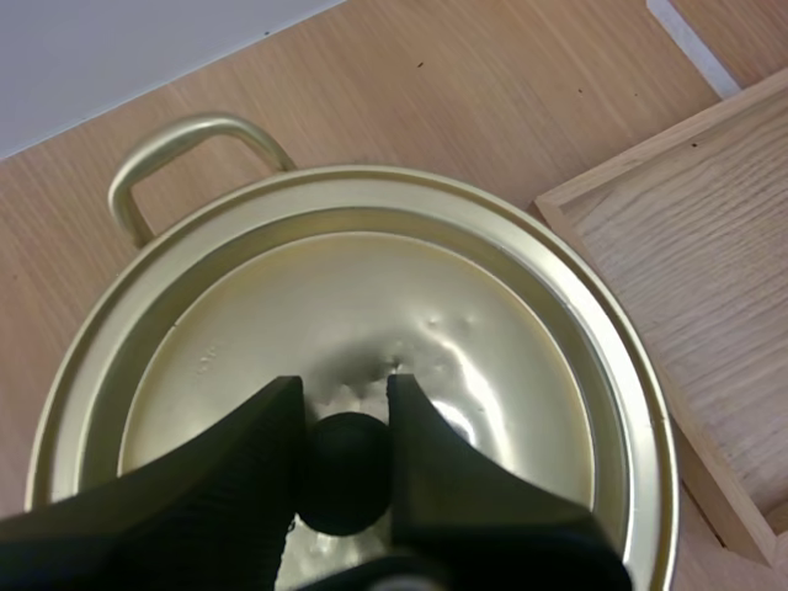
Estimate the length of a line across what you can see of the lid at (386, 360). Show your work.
Physical size ≈ 16.1 cm
Opposite edges: (87, 320), (661, 397)
Apparent size = √((661 − 87)² + (397 − 320)²) = 579 px
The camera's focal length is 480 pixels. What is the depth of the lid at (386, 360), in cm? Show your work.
Distance = focal length × physical size ÷ apparent size = 480 × 16.1 ÷ 579 = 13.3 cm
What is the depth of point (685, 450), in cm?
18.5
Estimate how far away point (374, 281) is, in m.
0.142
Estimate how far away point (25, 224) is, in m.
0.221
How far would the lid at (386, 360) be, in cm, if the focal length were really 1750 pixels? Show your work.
Distance = focal length × physical size ÷ apparent size = 1750 × 16.1 ÷ 579 = 48.7 cm
